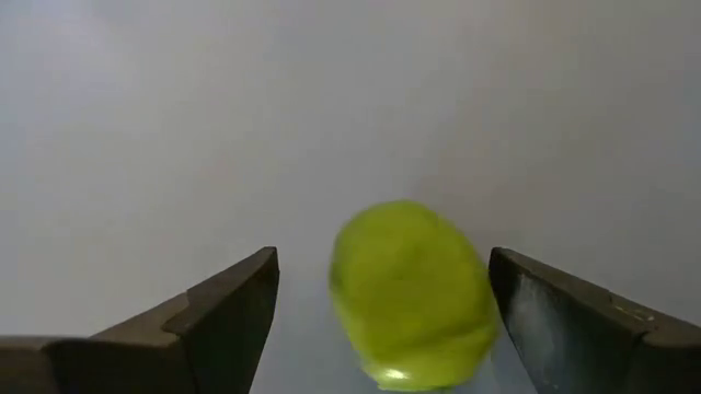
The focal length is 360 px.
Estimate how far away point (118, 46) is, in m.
0.213
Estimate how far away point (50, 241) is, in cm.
16.2
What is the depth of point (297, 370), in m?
0.119
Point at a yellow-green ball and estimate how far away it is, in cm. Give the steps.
Pixel: (411, 294)
Edge pixels: (344, 328), (483, 263)
Apparent span = sqrt((483 - 344)**2 + (328 - 263)**2) = 153 px
Actual span ~ 4.4 cm
Depth = focal length * actual span / apparent span = 360 * 4.4 / 153 = 10.4 cm
